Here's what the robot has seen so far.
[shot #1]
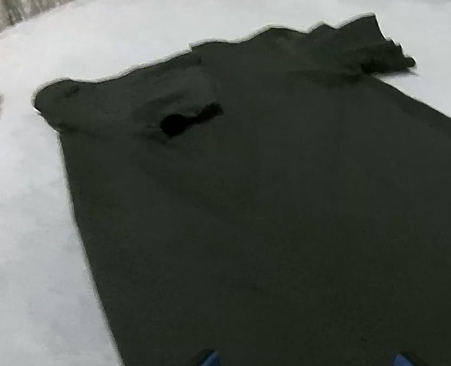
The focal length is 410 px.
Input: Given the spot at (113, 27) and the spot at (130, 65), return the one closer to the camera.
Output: spot at (130, 65)
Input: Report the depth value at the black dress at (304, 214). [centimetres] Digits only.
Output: 25.3
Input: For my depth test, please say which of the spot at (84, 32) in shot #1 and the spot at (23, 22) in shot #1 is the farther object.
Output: spot at (23, 22) in shot #1
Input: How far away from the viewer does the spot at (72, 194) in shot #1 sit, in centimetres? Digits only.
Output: 31.1
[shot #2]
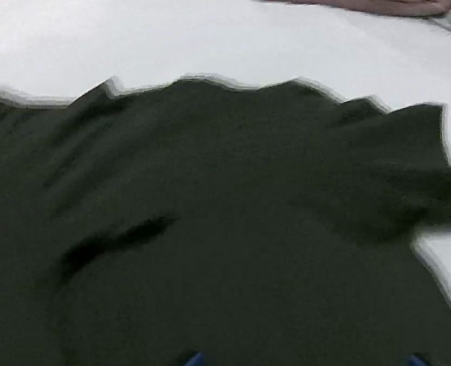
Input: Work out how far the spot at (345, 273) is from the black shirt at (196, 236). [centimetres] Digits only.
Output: 9.0
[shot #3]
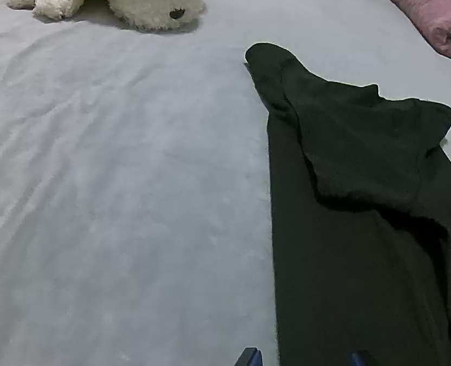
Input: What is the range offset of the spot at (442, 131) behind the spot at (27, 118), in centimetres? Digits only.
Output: 11.8
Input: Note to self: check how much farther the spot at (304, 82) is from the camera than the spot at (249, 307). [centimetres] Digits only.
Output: 18.9
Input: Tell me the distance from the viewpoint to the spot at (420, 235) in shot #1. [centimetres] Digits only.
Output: 22.6
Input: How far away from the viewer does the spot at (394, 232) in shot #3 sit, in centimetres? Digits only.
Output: 27.8
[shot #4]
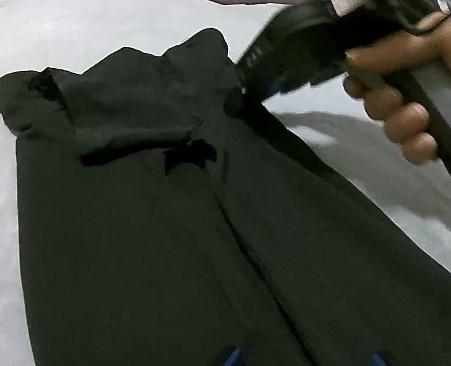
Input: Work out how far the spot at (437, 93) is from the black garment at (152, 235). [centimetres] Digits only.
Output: 17.2
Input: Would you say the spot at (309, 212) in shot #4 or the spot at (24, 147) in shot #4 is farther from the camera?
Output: spot at (24, 147) in shot #4
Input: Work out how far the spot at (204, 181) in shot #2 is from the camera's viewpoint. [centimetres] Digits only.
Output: 27.5
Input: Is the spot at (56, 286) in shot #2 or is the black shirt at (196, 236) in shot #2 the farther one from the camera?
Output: black shirt at (196, 236) in shot #2
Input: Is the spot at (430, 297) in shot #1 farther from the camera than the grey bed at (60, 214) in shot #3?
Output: No
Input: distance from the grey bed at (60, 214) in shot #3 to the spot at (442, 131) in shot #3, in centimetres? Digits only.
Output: 39.5
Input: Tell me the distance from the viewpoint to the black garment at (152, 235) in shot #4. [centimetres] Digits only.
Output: 20.6
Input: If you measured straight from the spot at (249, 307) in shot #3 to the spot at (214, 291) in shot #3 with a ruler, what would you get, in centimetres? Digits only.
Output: 2.2
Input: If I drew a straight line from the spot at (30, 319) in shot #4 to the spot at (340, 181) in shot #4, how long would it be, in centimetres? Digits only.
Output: 19.7
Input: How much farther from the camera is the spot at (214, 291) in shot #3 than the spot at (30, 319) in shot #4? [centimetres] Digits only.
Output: 5.7
